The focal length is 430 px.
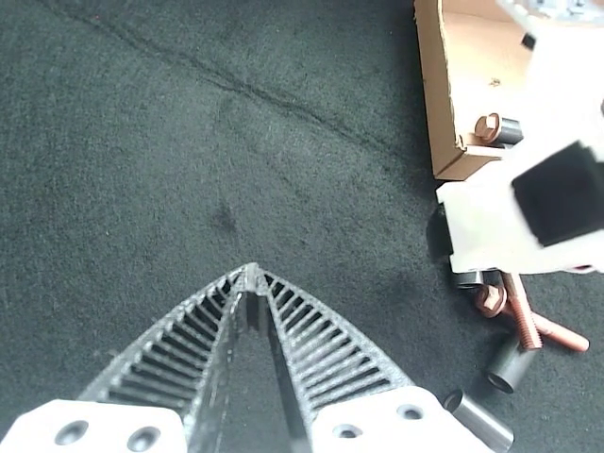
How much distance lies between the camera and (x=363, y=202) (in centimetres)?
25.8

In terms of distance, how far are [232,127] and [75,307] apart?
12.8cm

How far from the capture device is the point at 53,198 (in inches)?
8.99

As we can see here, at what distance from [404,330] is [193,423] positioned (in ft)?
0.60

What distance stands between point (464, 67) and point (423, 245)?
138 mm

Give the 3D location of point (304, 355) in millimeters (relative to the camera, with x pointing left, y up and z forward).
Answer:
(-3, -31, 97)

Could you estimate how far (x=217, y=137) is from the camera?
0.25 meters

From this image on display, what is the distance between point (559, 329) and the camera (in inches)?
9.82

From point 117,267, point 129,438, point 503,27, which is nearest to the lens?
point 129,438

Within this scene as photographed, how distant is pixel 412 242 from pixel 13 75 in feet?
0.83

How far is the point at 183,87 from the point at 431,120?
0.16m

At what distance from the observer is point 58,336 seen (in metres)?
0.21

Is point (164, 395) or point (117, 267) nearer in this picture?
point (164, 395)

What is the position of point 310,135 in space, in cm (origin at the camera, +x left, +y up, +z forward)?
(-1.1, 5.2, 26.4)

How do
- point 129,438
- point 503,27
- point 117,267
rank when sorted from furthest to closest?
point 503,27 > point 117,267 > point 129,438

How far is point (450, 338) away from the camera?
24.6 centimetres

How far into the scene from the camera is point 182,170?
0.793 ft

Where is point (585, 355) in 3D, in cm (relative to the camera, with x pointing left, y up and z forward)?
(-17.8, -8.3, 26.0)

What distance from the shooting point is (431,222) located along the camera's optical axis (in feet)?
0.86

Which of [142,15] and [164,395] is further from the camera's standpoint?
[142,15]

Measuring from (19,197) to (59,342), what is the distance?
3.14 inches

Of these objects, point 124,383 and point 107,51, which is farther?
point 107,51

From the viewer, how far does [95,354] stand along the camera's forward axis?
206 mm
